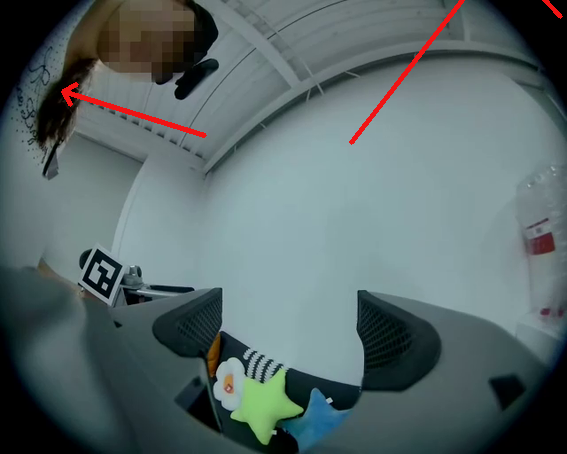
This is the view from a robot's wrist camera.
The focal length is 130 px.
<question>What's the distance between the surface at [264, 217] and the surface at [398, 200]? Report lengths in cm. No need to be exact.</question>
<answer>around 75cm</answer>
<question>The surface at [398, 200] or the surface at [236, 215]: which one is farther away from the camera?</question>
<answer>the surface at [236, 215]</answer>
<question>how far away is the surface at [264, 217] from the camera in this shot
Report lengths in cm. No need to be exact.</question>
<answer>around 90cm</answer>
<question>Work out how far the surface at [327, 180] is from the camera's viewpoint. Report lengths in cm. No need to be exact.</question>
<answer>around 67cm</answer>
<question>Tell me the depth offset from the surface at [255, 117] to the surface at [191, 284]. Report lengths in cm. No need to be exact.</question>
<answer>around 30cm</answer>
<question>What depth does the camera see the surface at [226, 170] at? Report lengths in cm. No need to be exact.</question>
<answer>around 158cm</answer>
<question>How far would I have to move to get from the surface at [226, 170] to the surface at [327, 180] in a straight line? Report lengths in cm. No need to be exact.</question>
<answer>around 143cm</answer>
